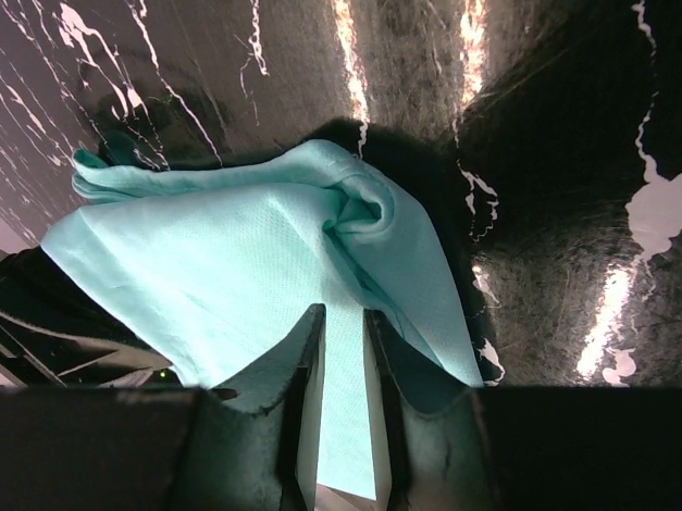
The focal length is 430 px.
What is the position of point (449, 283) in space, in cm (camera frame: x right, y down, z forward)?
(3.2, 0.8, 12.5)

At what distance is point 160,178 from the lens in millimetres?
184

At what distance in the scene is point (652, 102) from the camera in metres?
0.07

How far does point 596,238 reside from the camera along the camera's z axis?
0.09 m

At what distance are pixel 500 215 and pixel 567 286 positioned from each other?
0.03 metres

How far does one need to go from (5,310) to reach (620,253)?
0.32m

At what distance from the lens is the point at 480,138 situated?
9.2 centimetres

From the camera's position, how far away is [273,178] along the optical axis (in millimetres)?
137

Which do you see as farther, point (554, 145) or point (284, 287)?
point (284, 287)

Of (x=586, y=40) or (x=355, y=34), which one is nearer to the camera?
(x=586, y=40)

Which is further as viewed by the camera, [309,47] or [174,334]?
[174,334]

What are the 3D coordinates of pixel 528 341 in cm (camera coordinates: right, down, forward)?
(5.7, 2.6, 12.8)

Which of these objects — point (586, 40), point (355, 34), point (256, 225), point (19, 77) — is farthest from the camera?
point (19, 77)

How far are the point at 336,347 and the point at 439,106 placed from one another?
0.328ft

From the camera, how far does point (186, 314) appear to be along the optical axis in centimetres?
22.7

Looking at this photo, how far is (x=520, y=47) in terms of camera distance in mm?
75

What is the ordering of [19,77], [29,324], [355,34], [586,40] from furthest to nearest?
[29,324] > [19,77] > [355,34] > [586,40]

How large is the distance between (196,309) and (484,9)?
0.19 m

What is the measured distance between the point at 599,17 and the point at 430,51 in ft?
0.10

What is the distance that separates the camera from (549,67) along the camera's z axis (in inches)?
2.95

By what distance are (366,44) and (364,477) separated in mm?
200

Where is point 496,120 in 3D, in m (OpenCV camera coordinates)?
(0.032, -0.028, 0.087)

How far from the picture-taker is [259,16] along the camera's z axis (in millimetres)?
105
